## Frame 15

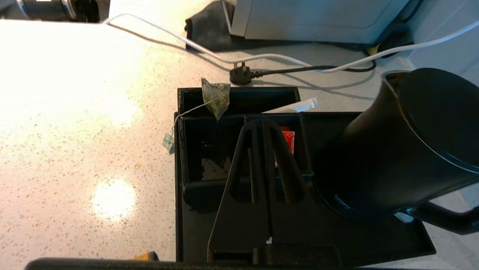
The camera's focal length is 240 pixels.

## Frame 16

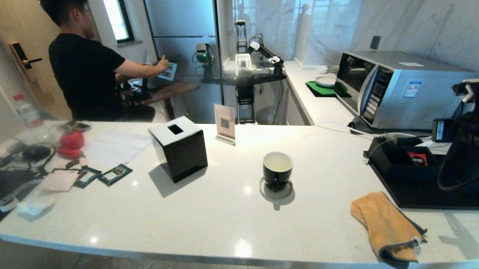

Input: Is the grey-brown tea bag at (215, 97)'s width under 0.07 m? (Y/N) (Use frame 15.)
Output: Y.
